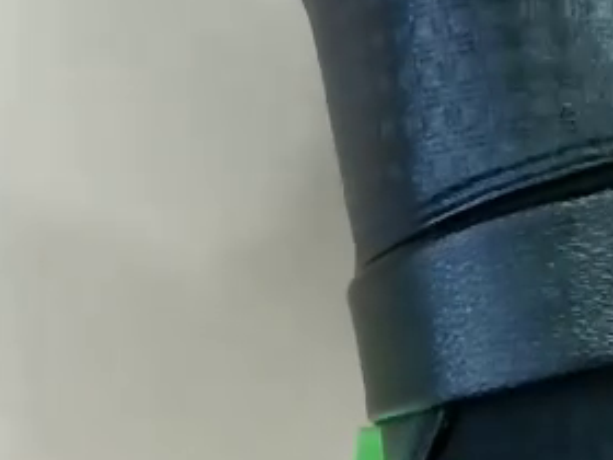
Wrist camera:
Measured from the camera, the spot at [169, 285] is 26.7 cm away.
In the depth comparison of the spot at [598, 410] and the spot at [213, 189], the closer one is the spot at [598, 410].
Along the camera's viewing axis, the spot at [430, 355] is 10.3 cm out.
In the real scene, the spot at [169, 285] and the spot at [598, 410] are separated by 19.3 cm, point to point.
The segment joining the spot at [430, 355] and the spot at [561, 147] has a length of 3.2 cm.
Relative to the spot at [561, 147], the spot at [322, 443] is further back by 19.2 cm.
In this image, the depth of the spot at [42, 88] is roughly 24.4 cm.
